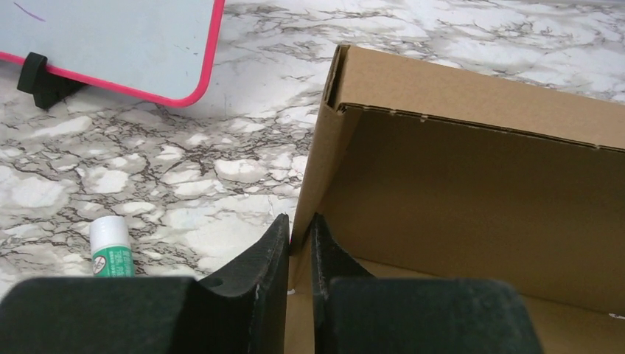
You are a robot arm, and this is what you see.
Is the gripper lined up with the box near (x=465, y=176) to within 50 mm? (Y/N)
N

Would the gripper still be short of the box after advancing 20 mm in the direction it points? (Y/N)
N

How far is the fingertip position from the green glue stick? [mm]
114

